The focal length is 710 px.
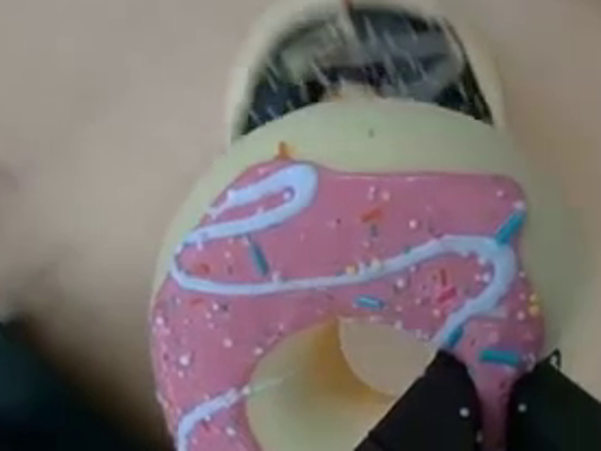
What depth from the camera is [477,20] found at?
0.700ft

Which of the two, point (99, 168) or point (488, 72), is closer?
point (488, 72)

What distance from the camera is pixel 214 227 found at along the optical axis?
10.2cm

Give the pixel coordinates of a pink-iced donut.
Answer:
[347,325]

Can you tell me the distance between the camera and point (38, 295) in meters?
0.270

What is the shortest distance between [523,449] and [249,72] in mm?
153

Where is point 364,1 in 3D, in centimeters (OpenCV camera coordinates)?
(1.8, -6.1, 19.5)

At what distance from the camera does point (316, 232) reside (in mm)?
96

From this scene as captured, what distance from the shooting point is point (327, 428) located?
0.112 m

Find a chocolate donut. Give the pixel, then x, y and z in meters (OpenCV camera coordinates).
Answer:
(362, 42), at (0.018, -0.050, 0.196)

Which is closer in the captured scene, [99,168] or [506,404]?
[506,404]

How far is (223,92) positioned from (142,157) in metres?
0.037

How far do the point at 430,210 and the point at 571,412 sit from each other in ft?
0.102

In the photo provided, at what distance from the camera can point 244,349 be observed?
10.2cm

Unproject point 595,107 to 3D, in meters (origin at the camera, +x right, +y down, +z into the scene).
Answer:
(0.091, -0.036, 0.209)

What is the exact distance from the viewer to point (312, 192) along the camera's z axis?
0.096m

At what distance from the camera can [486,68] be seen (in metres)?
0.195

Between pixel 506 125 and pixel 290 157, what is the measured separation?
136 mm

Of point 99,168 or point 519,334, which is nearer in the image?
point 519,334
